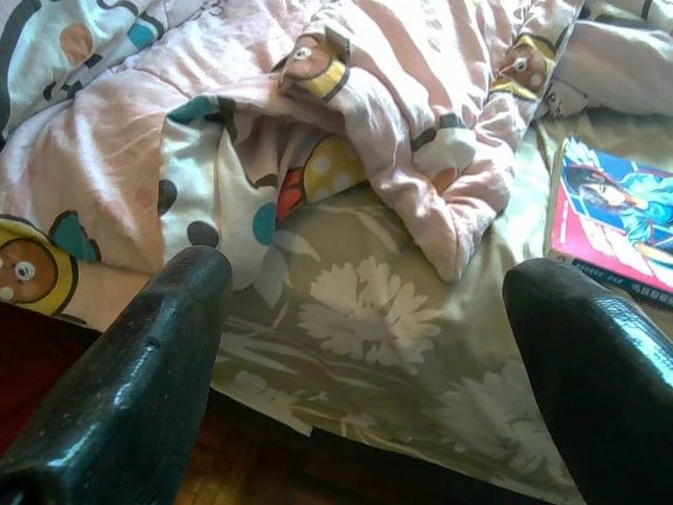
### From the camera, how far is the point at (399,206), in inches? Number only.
12.0

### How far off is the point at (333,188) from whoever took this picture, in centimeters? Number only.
31.3

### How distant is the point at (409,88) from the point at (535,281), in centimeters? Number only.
24.5

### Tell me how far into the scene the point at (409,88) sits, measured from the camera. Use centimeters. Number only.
30.1

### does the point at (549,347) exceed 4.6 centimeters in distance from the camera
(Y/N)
Y

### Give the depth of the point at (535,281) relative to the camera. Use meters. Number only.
0.088

